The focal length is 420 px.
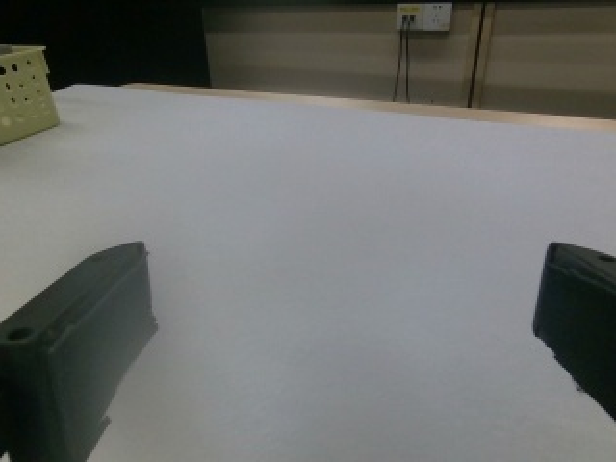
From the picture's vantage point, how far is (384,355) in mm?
177

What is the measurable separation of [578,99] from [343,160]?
1.23m

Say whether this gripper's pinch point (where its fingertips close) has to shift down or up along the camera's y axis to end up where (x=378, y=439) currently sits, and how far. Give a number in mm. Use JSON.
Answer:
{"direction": "down", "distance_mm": 67}

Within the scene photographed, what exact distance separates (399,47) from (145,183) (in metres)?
1.33

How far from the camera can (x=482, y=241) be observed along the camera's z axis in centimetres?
24.2

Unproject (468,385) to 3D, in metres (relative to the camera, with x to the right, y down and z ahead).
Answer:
(0.062, 0.060, 0.163)

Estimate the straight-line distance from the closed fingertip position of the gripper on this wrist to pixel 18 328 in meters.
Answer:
0.07

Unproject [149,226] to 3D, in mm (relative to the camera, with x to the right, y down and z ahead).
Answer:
(-105, -3, 275)

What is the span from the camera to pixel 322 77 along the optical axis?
1.62 m

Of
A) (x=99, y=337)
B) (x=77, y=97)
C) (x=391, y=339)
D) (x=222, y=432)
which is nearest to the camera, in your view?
(x=99, y=337)

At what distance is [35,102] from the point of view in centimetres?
44.5

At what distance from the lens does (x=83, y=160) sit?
378 millimetres

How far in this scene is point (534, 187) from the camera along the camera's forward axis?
0.959ft

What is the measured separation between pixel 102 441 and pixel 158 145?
306mm

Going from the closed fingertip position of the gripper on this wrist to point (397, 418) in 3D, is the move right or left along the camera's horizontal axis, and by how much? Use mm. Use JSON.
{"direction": "right", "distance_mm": 25}

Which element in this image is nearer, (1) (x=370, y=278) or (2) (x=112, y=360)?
(2) (x=112, y=360)

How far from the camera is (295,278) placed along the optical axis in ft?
0.73

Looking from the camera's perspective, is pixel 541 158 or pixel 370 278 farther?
pixel 541 158

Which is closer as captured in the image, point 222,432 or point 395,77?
point 222,432

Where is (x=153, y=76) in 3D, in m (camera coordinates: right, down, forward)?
(-0.475, -0.475, 1.272)

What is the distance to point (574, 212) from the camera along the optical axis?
0.26 metres

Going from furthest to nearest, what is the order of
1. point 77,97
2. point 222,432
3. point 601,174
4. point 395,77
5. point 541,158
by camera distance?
point 395,77
point 77,97
point 541,158
point 601,174
point 222,432

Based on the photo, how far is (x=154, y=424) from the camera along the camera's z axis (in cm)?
15.5

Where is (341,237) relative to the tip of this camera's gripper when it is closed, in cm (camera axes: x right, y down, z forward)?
(1.3, -0.2, 14.1)

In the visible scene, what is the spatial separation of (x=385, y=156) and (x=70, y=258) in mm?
244

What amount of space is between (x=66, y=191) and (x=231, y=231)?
159 millimetres

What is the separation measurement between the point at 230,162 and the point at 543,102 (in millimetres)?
1280
